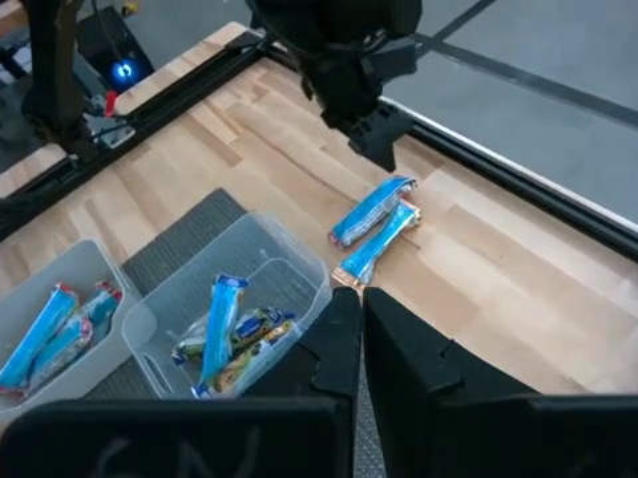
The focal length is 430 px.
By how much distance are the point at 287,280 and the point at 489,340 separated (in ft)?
0.758

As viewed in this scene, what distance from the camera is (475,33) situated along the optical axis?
2095 mm

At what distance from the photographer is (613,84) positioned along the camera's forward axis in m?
1.689

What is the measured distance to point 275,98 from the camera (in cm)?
74.3

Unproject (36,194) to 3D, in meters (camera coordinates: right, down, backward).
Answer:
(-0.470, -0.074, -0.724)

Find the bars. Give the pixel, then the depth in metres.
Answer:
(372, 226), 0.534 metres

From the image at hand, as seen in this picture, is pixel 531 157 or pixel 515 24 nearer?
pixel 531 157

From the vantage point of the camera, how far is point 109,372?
510mm

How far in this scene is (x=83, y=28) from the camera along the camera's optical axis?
80.61 inches

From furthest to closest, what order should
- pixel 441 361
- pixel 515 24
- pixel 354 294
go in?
pixel 515 24 > pixel 354 294 > pixel 441 361

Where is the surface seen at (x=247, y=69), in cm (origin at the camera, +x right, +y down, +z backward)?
(-13.4, -32.1, -81.9)

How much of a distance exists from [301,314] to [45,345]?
30.6 cm

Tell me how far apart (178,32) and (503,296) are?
10.075ft

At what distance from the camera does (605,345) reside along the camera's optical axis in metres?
0.394

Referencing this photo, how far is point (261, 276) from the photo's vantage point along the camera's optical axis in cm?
53.1

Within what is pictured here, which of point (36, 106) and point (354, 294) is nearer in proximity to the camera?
point (354, 294)

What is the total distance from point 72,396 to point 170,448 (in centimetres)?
55.3

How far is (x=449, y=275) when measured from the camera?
18.72 inches
